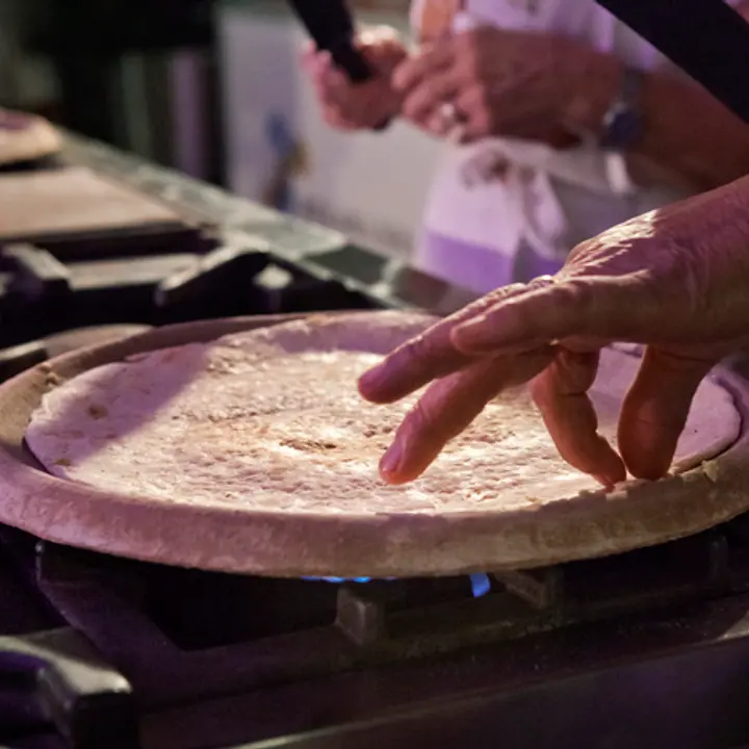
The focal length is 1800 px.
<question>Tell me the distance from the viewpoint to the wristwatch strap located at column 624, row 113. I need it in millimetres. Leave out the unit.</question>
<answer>1161</answer>
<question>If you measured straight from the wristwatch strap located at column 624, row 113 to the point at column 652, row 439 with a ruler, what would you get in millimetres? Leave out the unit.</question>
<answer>503</answer>
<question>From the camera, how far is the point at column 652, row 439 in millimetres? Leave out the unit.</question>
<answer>701</answer>
